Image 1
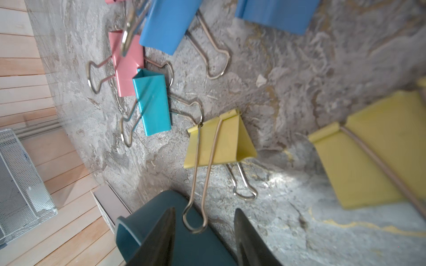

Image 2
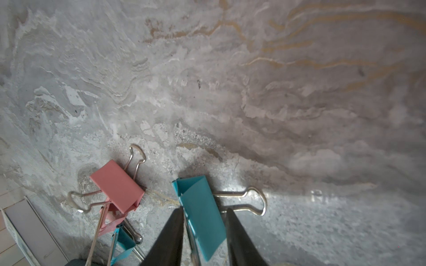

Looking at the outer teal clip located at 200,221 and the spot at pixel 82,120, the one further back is the spot at pixel 82,120.
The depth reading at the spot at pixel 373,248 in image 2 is 8 centimeters.
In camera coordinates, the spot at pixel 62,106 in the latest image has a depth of 19 centimeters.
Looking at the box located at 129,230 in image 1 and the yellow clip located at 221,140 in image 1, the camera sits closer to the yellow clip.
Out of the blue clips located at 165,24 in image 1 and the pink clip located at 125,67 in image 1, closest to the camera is the blue clips.
